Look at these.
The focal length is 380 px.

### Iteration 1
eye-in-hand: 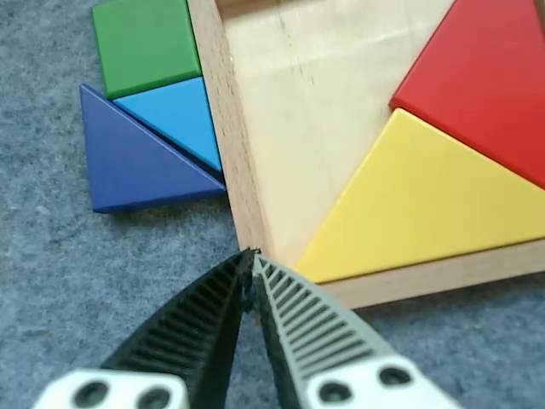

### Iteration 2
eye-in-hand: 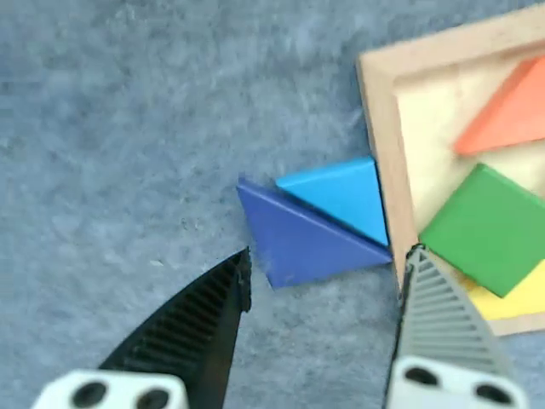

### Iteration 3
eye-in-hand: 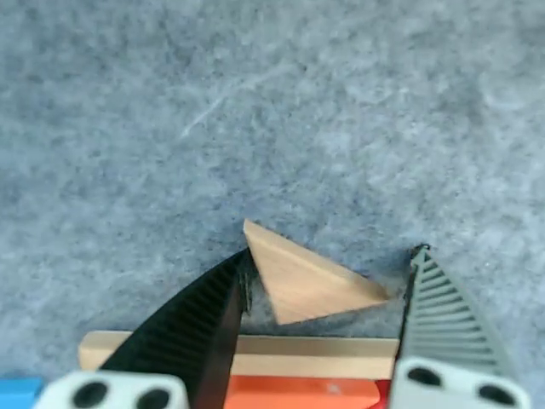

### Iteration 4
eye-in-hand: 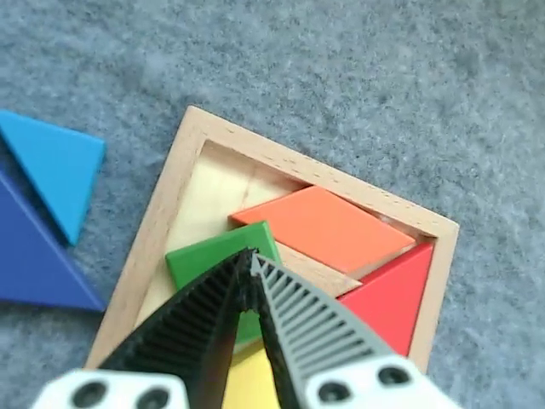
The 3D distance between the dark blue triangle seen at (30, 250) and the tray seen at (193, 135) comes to 5.9 centimetres.
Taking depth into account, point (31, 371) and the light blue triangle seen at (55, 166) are 6.2 centimetres apart.
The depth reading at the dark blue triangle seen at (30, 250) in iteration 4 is 11.0 centimetres.
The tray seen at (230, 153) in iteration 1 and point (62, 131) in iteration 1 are 6.8 centimetres apart.
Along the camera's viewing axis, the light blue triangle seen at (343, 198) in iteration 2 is 13.4 centimetres out.
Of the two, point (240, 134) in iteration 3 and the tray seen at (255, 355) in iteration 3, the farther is the tray seen at (255, 355) in iteration 3.
